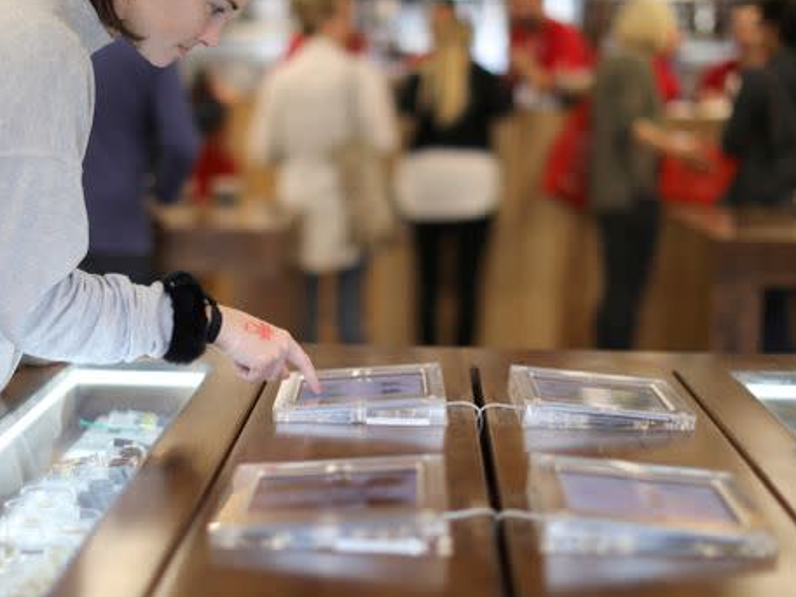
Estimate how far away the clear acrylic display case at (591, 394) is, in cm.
229.1
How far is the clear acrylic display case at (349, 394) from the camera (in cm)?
228.3
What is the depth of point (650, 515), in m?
1.705
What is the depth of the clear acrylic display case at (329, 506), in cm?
172.0
